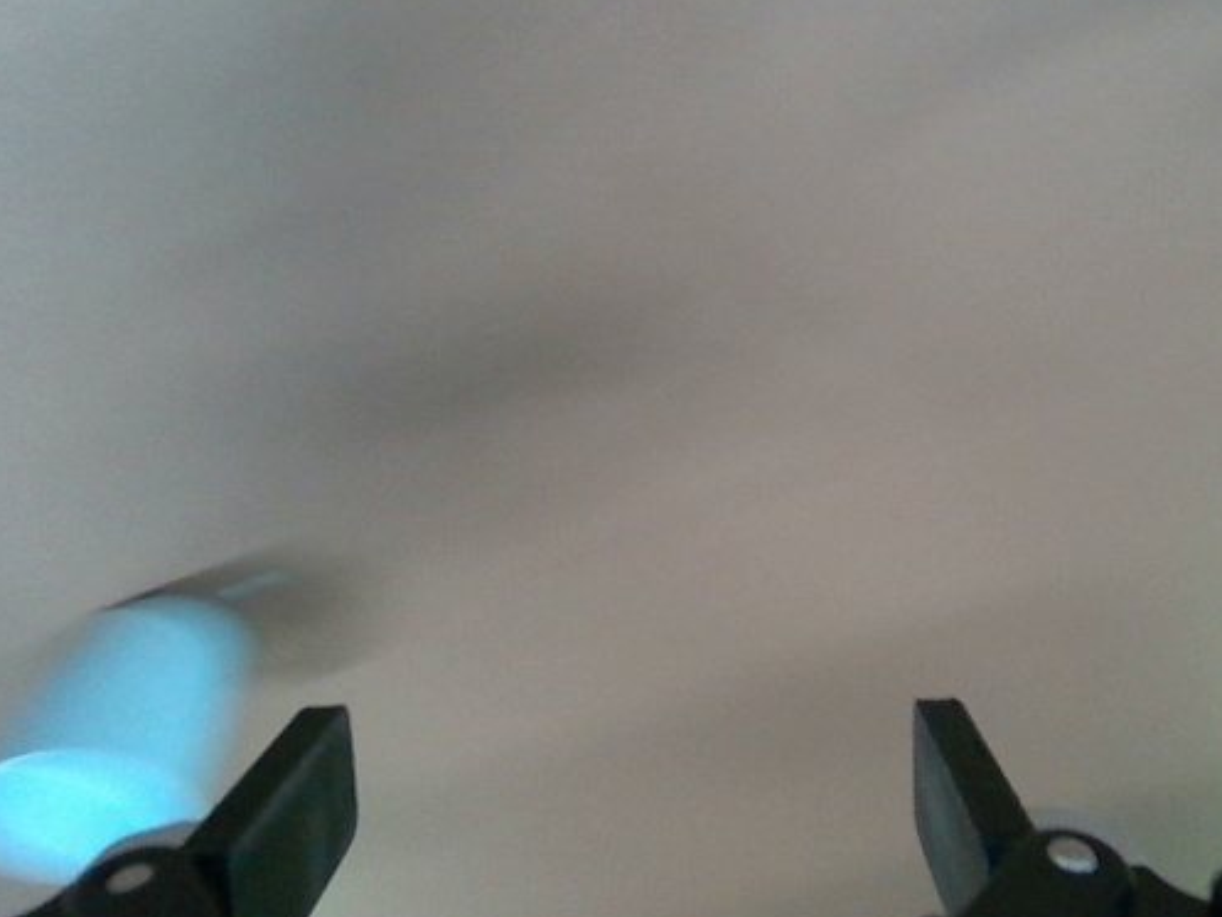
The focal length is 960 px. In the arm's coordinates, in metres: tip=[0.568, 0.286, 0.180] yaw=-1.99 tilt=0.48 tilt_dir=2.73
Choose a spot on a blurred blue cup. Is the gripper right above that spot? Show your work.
Blurred blue cup: pixel (97, 755)
Going straight down, the gripper lands at: (660, 241)
Offset right in the image ≈ -0.184 m
Offset up in the image ≈ -0.132 m
Image right, in the arm's axes = (cos(yaw), sin(yaw)) = (cos(-1.99), sin(-1.99)) = (-0.407, -0.913)
Image up, in the arm's axes = (-sin(yaw), cos(yaw)) = (0.913, -0.407)
Move = offset right × image right + offset up × image up = -0.184 × (-0.407, -0.913) + (-0.132) × (0.913, -0.407) = (-0.046, 0.222) m
New position = tip + move = (0.568, 0.286) + (-0.046, 0.222) = (0.522, 0.508) m
Distance to move = √((-0.046)² + 0.222²) = 0.227 m
Lined up (within 0.02 m)? 0.227 ≥ 0.02, so no
